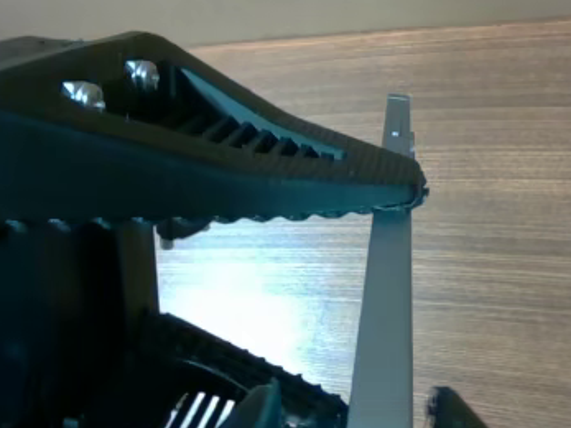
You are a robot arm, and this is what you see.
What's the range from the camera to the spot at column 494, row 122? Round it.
0.45 m.

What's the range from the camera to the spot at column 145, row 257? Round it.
0.17 m.

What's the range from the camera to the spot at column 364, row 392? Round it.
0.07 m.

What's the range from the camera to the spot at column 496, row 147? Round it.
0.44 m.

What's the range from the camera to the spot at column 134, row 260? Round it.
0.16 m.

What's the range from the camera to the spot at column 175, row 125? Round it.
0.12 m.

